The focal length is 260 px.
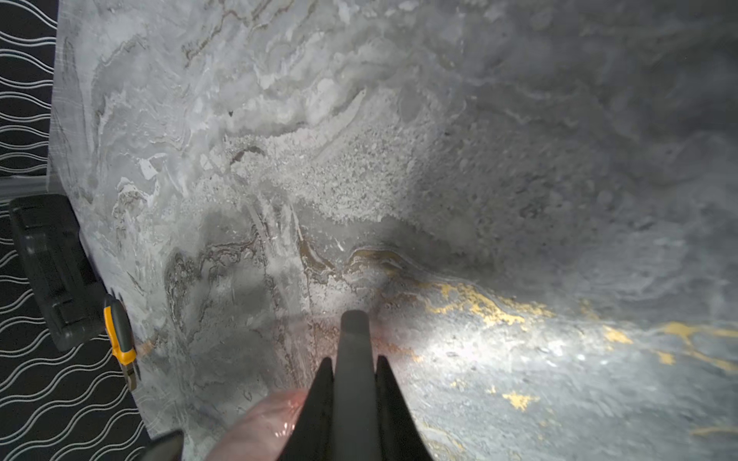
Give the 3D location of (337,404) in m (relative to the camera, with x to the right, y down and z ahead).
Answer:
(-0.005, 0.045, 0.070)

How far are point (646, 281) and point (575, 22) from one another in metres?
0.080

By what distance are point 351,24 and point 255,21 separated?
2.63 inches

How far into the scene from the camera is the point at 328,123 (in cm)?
13.6

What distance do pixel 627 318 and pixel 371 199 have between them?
4.12 inches

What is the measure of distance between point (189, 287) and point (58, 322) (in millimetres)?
338

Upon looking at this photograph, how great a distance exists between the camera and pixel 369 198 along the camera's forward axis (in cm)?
13.2

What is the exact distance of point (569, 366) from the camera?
0.100 m

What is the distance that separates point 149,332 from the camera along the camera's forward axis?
14.70 inches

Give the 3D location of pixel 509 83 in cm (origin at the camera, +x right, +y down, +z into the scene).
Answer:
(5.4, -4.7, 9.2)

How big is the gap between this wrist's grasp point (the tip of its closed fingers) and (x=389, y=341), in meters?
0.053

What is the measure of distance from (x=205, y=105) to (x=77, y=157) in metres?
0.366

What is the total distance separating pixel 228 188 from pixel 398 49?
15.0 cm

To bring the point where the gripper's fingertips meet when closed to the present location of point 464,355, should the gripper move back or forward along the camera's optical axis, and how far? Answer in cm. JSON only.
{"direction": "forward", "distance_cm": 2.7}

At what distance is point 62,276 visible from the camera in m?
0.422

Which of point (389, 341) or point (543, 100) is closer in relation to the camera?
point (543, 100)

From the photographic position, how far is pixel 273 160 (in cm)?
16.3

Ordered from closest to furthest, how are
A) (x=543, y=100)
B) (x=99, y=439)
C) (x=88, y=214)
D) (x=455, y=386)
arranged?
(x=543, y=100), (x=455, y=386), (x=88, y=214), (x=99, y=439)

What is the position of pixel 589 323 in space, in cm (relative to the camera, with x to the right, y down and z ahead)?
(8.5, 3.3, 9.4)

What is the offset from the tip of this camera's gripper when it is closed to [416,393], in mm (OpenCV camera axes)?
(32, 36, 47)

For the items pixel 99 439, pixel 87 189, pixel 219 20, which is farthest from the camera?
pixel 99 439

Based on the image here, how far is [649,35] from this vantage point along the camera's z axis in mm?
73

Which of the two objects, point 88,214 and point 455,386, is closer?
point 455,386

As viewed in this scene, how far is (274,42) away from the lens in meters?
0.143

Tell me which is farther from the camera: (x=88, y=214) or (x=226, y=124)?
(x=88, y=214)

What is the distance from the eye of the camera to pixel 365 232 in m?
0.138

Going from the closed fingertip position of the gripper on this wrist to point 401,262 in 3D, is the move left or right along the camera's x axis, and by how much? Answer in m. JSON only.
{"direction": "right", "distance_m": 0.021}
